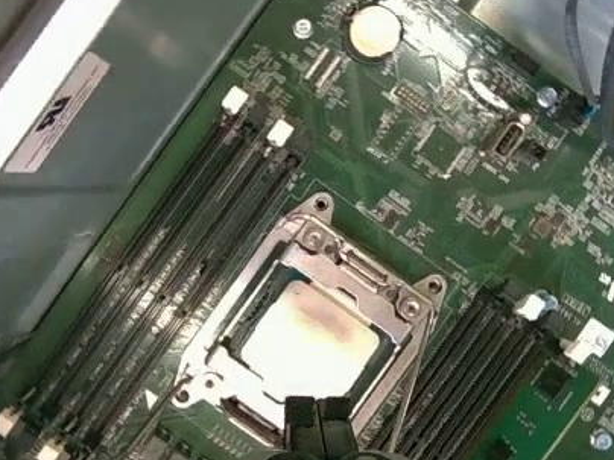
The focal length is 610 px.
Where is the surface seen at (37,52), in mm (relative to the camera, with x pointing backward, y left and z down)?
(-86, 40, -26)

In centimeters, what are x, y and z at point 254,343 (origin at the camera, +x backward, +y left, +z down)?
(-23.4, 2.0, 4.3)

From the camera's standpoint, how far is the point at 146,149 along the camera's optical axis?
0.218m

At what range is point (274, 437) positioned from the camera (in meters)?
0.240

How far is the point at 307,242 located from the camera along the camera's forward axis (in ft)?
0.766

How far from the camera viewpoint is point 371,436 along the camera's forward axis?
0.247 meters

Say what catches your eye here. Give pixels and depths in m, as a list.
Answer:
- green circuit board [438,146]: 0.240 m
- round silver coin battery [376,31]: 0.229 m

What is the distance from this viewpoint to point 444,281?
0.798ft

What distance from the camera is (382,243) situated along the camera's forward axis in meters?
0.242

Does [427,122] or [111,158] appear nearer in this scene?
[111,158]

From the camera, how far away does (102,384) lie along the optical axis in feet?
0.778

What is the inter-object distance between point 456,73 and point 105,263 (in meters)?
0.158

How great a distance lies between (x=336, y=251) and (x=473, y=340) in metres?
0.066

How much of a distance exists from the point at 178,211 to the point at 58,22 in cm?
15.2

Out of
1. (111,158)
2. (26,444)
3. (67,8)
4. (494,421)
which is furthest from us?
(494,421)

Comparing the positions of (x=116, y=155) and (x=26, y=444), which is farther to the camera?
(x=26, y=444)

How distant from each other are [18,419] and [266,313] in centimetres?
10.1

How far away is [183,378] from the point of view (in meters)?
0.240
